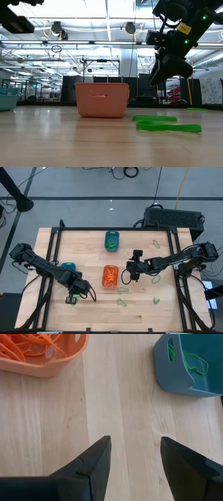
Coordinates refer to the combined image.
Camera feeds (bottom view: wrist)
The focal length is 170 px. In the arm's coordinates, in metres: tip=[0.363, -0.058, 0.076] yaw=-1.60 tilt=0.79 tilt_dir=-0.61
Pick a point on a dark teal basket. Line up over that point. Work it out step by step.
Dark teal basket: at (196, 364)
Going straight down, the gripper lands at: (93, 450)
Error right in the image: about 0.197 m
Error up in the image: about 0.168 m
Image right, in the arm's axes = (cos(yaw), sin(yaw)) = (cos(-1.60), sin(-1.60)) = (-0.029, -1.000)
Image up, in the arm's axes = (-sin(yaw), cos(yaw)) = (1.000, -0.029)
Move = error right * image right + error up * image up = 0.197 * (-0.029, -1.000) + 0.168 * (1.000, -0.029) = (0.162, -0.202) m
Target = tip + move = (0.363, -0.058) + (0.162, -0.202) = (0.525, -0.260) m
Length of the move = sqrt(0.162^2 + (-0.202)^2) = 0.259 m
Lined up before moving (within 0.02 m)? 0.259 >= 0.02, so no
